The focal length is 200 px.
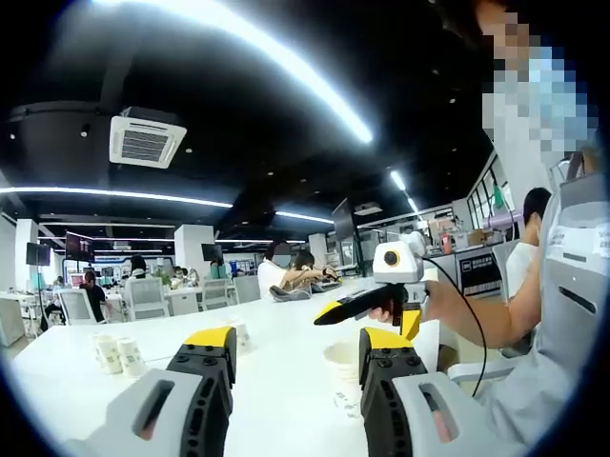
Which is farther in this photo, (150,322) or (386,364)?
(150,322)

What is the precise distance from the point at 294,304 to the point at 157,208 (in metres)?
4.83

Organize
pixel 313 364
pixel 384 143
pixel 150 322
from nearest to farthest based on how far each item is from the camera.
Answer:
pixel 313 364, pixel 150 322, pixel 384 143

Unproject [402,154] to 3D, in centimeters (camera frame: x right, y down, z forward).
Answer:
(187.8, -159.5, 328.1)

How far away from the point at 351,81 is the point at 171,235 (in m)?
6.49

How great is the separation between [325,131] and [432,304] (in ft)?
9.30

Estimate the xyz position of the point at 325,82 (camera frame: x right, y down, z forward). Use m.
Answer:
(0.215, -1.590, 1.592)

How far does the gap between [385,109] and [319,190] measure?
8.493 feet

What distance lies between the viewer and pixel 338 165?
139.65 inches

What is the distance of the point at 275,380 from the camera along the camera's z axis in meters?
0.31

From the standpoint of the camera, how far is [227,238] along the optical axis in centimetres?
590.7

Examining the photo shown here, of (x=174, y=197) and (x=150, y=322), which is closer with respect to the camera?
(x=150, y=322)

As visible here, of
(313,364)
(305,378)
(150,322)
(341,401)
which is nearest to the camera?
(341,401)

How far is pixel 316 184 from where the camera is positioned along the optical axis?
421.4 cm

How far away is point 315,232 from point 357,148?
11.023 ft

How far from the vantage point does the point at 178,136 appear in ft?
5.84

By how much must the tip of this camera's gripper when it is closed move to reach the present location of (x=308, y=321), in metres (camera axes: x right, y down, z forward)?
(0.017, 0.262, 0.587)

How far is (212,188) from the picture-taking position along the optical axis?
3609 mm

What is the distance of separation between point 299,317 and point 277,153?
2.76 m

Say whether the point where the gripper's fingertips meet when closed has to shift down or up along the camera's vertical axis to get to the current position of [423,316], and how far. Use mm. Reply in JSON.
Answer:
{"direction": "down", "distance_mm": 80}

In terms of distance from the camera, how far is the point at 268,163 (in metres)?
3.18

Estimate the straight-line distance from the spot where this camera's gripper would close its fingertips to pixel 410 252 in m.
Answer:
0.21

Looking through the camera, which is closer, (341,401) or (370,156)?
(341,401)

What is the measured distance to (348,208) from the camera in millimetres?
1900

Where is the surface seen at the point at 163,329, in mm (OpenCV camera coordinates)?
(-587, 382, 621)

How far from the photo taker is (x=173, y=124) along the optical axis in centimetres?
159.1

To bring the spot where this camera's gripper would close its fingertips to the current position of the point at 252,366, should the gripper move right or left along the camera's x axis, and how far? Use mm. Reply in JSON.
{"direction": "left", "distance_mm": 115}
